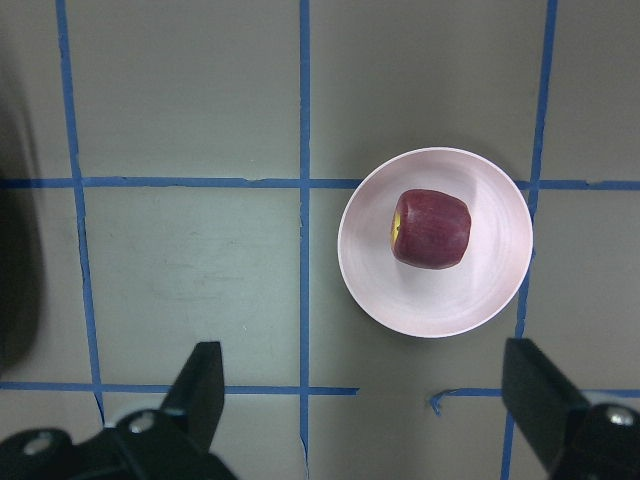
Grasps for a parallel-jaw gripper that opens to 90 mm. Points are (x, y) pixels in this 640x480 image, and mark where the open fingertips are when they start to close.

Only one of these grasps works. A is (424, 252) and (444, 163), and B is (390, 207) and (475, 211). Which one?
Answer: B

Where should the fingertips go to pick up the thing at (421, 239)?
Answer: [[385, 222], [474, 234]]

